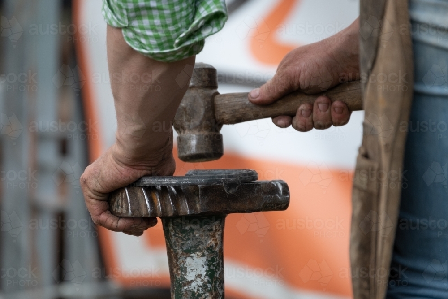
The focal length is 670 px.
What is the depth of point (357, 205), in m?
0.526
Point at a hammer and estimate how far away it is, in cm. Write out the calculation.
Location: (232, 111)
Opposite edges: (173, 123), (360, 88)
Span in the image = sqrt((360 - 173)**2 + (123 - 88)**2) = 190 px
True span ~ 21.5 cm
Distance = focal length * true span / span in the image = 670 * 21.5 / 190 = 75.8 cm
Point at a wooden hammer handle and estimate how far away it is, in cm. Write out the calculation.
Location: (282, 106)
Opposite edges: (214, 112), (359, 94)
Span in the image = sqrt((359 - 214)**2 + (112 - 94)**2) = 146 px
True span ~ 16.5 cm
Distance = focal length * true span / span in the image = 670 * 16.5 / 146 = 75.7 cm
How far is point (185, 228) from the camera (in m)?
0.644
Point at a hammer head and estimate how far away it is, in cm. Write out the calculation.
Location: (199, 118)
Opposite edges: (196, 161), (201, 62)
Span in the image = sqrt((201 - 196)**2 + (161 - 62)**2) = 99 px
True span ~ 11.2 cm
Distance = focal length * true span / span in the image = 670 * 11.2 / 99 = 75.8 cm
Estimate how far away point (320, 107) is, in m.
0.744
